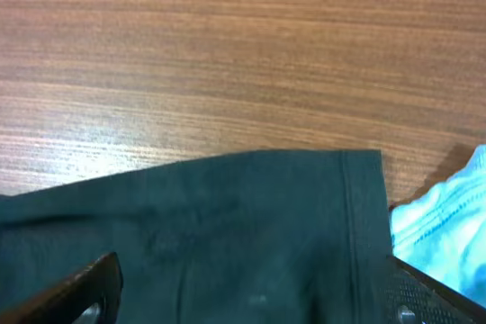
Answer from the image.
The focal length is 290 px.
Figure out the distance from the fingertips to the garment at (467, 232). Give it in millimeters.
136 millimeters
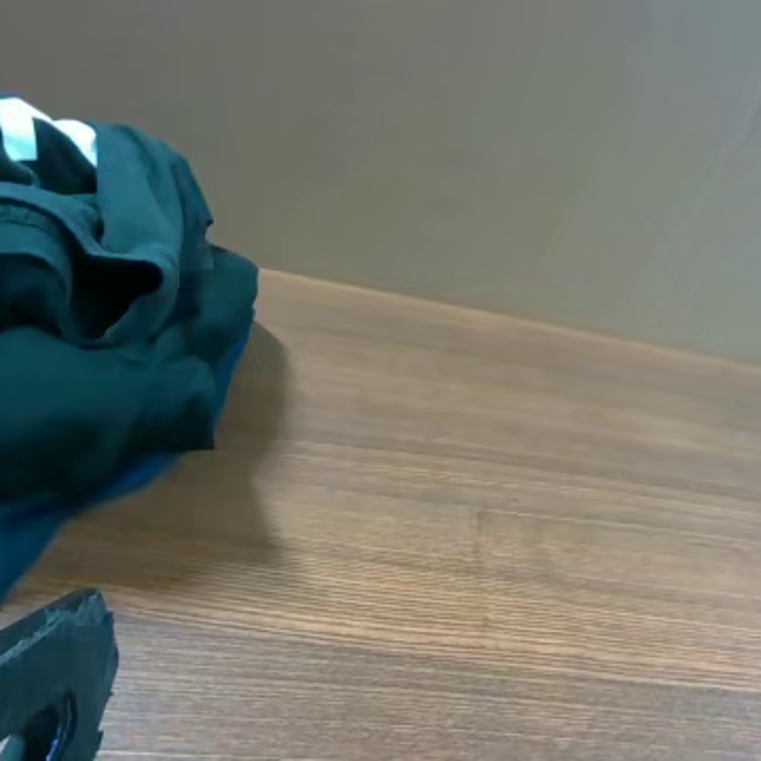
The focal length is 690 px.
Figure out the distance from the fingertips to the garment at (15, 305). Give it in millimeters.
262 millimeters
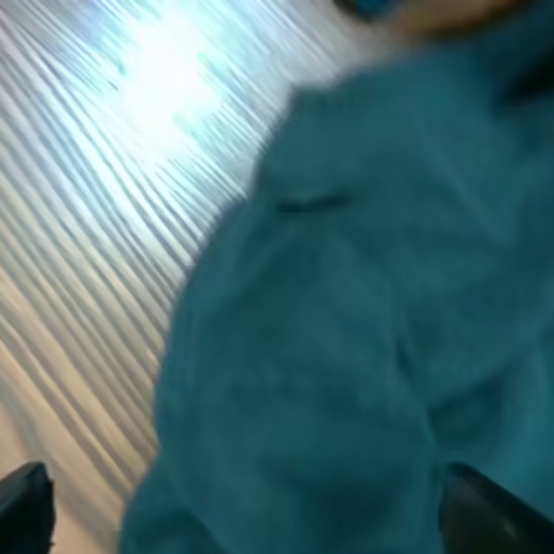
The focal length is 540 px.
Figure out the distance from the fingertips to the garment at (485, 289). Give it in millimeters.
176 millimeters
